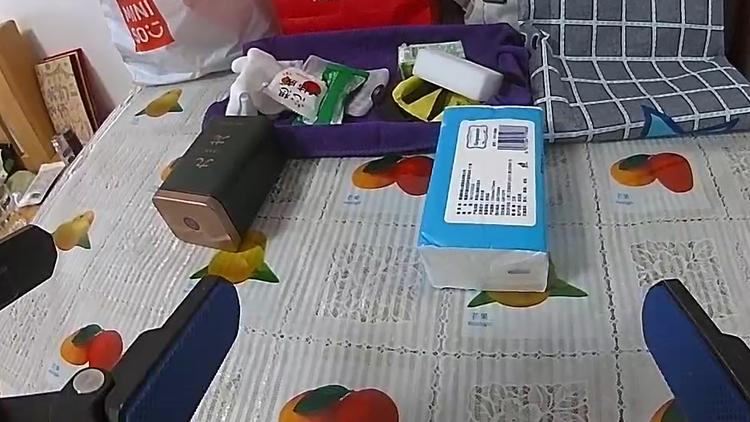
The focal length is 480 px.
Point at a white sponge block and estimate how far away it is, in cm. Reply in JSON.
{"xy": [442, 69], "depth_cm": 47.5}
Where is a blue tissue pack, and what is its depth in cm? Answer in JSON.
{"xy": [485, 212], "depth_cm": 33.5}
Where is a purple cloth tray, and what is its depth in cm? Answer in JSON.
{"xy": [493, 44], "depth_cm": 59.3}
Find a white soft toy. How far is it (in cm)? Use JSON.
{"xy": [257, 69], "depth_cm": 50.8}
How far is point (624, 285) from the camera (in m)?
0.34
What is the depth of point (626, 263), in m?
0.35
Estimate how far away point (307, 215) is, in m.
0.43
